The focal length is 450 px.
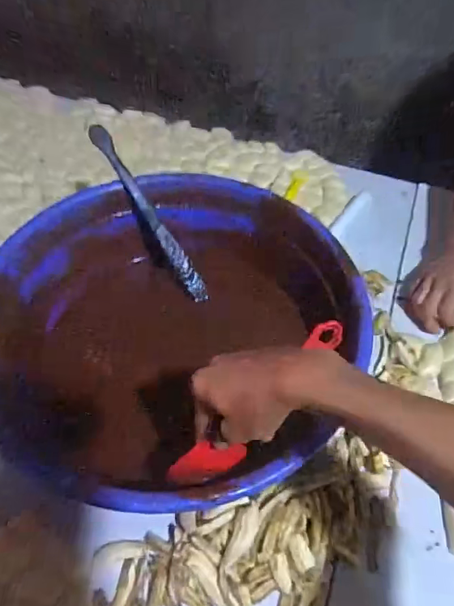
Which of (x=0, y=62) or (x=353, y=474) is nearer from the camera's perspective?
(x=353, y=474)

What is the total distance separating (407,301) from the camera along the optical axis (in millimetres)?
653

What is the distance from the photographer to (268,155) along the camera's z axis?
854 millimetres

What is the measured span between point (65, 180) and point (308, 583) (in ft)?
2.336

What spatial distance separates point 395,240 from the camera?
29.57 inches

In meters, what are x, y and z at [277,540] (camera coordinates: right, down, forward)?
(0.052, 0.241, 0.456)

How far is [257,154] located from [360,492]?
2.029ft

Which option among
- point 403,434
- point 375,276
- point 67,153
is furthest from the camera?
point 67,153

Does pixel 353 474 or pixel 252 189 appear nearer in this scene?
pixel 353 474

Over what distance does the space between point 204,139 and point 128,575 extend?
0.763 m

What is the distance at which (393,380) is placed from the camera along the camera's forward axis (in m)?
0.584

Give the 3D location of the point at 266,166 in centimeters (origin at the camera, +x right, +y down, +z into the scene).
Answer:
(7.5, -25.5, 83.3)

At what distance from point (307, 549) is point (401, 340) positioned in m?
0.295

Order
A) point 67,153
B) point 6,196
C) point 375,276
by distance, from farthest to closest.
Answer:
point 67,153 > point 6,196 > point 375,276

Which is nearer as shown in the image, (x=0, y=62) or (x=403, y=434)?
(x=403, y=434)

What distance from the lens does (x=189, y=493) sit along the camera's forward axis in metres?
0.379

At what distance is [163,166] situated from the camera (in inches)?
32.68

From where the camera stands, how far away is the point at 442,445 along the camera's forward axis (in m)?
0.251

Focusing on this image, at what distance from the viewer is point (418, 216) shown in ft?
2.561

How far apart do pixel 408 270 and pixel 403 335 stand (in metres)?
0.144

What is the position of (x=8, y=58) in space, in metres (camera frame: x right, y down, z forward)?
(-0.511, -0.573, 1.058)

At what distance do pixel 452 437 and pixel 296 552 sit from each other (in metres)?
0.276

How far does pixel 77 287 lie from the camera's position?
1.917ft
